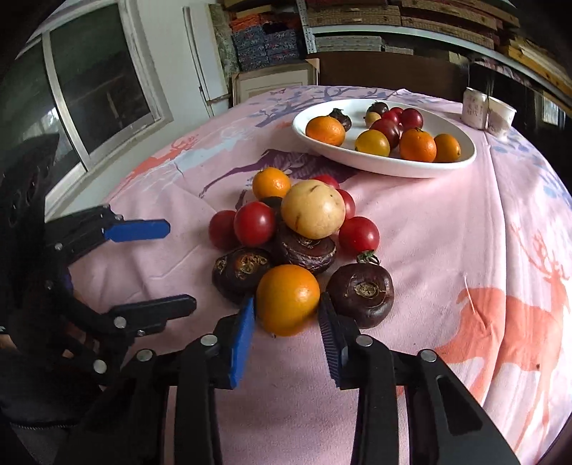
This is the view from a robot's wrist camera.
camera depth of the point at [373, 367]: 6 cm.
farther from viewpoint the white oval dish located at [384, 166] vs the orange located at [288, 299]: The white oval dish.
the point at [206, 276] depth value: 16 cm.
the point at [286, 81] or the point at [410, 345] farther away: The point at [286, 81].
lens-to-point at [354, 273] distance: 12 cm.
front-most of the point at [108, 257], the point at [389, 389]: The point at [389, 389].
